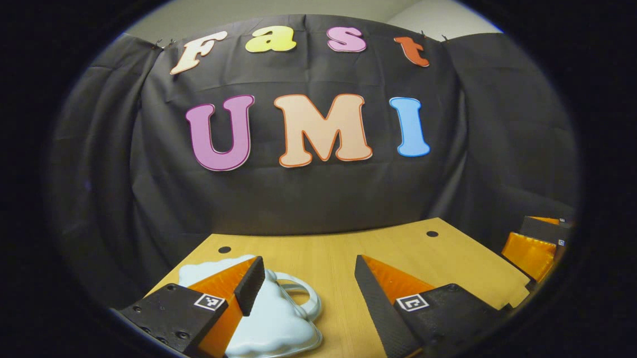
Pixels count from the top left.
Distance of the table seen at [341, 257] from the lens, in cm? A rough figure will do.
53 centimeters.
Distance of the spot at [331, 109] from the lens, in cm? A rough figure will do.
60 centimeters.
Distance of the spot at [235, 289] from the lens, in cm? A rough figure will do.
8 centimeters.
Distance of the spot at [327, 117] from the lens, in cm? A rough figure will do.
60 centimeters.
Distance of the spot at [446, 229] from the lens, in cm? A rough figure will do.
60 centimeters.
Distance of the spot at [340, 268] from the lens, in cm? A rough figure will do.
47 centimeters.
